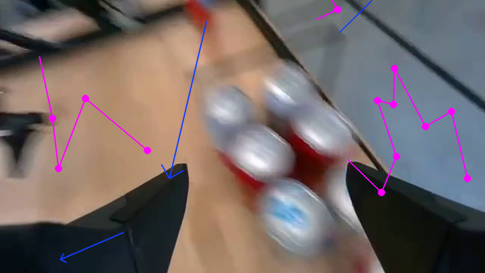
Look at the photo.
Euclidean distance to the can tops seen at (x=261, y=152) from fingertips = 5.0 in
